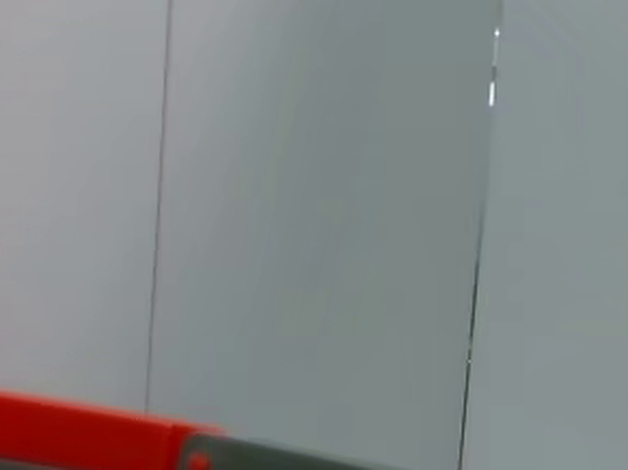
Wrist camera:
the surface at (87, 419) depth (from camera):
0.48 meters
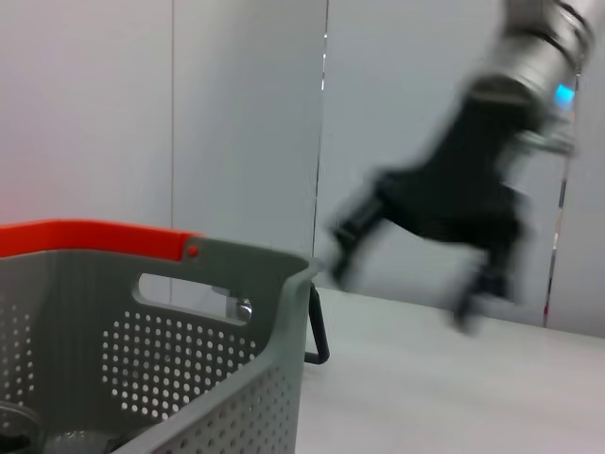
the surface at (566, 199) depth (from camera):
0.88 meters
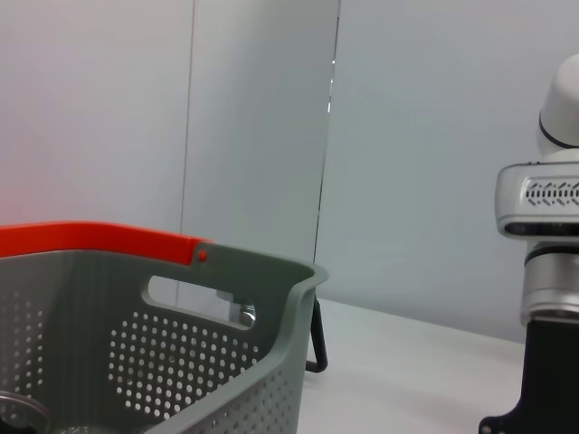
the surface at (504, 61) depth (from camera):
0.87 meters
